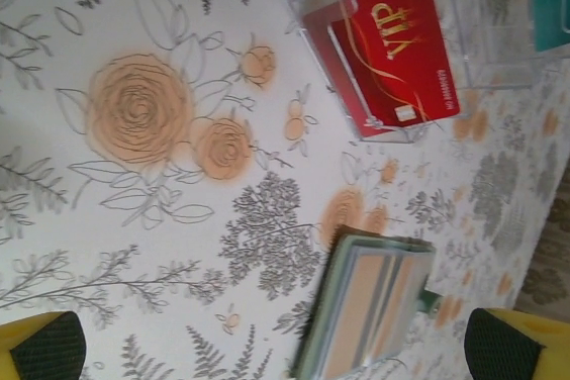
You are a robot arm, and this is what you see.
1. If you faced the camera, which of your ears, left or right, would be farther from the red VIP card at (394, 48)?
right
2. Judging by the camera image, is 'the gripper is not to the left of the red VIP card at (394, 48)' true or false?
false
